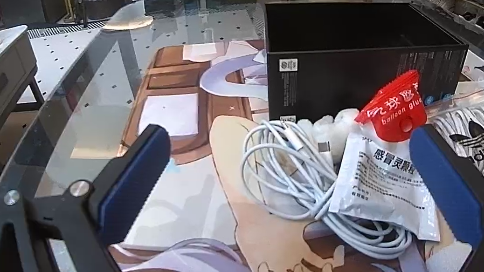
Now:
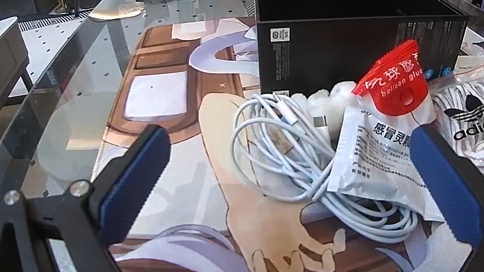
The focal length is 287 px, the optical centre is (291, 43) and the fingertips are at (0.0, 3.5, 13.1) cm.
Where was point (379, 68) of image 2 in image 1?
[380, 97]
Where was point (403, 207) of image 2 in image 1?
[398, 227]
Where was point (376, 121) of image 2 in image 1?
[376, 147]
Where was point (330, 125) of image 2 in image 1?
[333, 150]
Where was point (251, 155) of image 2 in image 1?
[259, 176]
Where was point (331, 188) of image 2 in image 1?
[332, 209]
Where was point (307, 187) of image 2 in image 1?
[310, 206]
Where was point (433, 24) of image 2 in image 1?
[434, 54]
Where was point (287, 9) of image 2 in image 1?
[295, 37]
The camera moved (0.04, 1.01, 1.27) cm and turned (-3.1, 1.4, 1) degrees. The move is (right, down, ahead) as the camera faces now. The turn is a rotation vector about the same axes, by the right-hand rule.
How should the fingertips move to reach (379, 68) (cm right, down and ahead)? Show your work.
Same point in image 1: (380, 97)
Lens distortion: too large to triangulate
Estimated depth ≈ 18.4 cm
Right of the camera ≈ 5.9 cm
Down from the camera ≈ 1.7 cm
From the fingertips = (right, down, depth) - fingertips = (5.9, 1.7, 18.4) - (0.0, 3.5, 13.1) = (5.9, -1.8, 5.3) cm
Would closing now pinch that exact spot? no
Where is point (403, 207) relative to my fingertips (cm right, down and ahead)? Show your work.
Same point in image 1: (398, 227)
Lens distortion: too large to triangulate
Estimated depth ≈ 13.2 cm
Right of the camera ≈ 6.3 cm
Down from the camera ≈ 9.2 cm
From the fingertips = (right, down, depth) - fingertips = (6.3, 9.2, 13.2) - (0.0, 3.5, 13.1) = (6.3, 5.7, 0.1) cm
Would closing now pinch that exact spot? no
